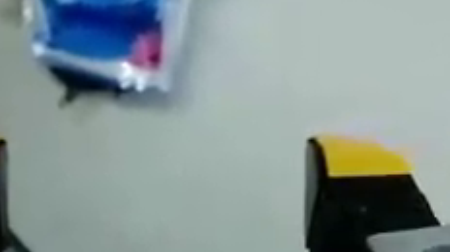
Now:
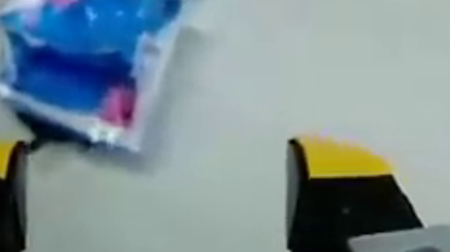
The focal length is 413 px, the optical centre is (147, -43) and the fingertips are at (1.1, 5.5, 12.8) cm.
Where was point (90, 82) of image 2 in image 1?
[119, 31]
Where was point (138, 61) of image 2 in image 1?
[162, 5]
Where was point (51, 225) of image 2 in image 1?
[87, 169]
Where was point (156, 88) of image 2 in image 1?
[179, 32]
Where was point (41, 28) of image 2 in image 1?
out of view
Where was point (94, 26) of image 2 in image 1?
out of view
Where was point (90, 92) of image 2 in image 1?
[119, 39]
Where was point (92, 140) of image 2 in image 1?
[122, 86]
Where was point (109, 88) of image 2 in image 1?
[137, 34]
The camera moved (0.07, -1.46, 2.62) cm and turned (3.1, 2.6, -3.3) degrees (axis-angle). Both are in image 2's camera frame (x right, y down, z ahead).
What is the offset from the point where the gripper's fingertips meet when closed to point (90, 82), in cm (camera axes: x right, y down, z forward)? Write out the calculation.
Match in image 1: (119, 31)
Lens distortion: too large to triangulate
Depth by eye: about 25.8 cm
Right of the camera: about -3.7 cm
Down from the camera: about 8.1 cm
From the fingertips = (right, down, depth) - fingertips = (-3.7, 8.1, 25.8) - (1.1, 5.5, 12.8) = (-4.8, 2.6, 13.0) cm
Is that point where the fingertips would close? no
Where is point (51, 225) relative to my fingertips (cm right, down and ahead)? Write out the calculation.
Match in image 1: (87, 169)
Lens distortion: too large to triangulate
Depth by eye: about 22.6 cm
Right of the camera: about -6.4 cm
Down from the camera: about 17.9 cm
From the fingertips = (right, down, depth) - fingertips = (-6.4, 17.9, 22.6) - (1.1, 5.5, 12.8) = (-7.5, 12.4, 9.8) cm
Is that point where the fingertips would close? no
